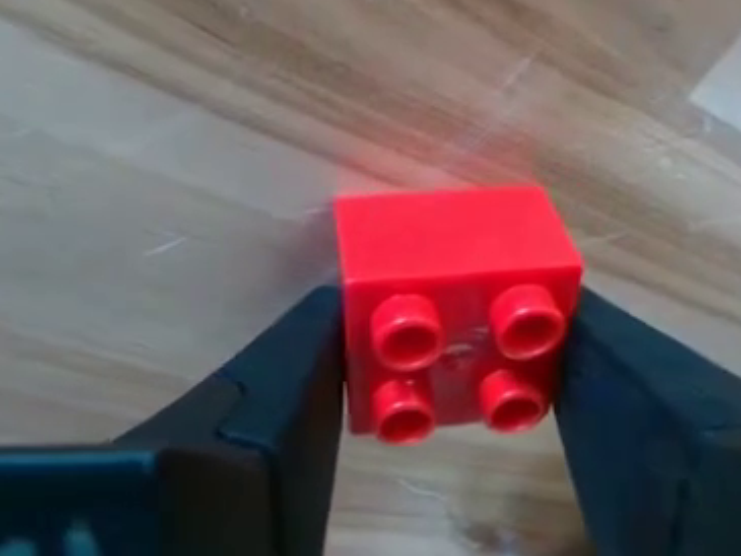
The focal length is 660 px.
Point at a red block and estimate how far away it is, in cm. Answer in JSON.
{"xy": [461, 262], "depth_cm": 8.7}
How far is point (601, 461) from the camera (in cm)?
7.9
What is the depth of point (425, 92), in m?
0.092
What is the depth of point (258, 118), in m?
0.091
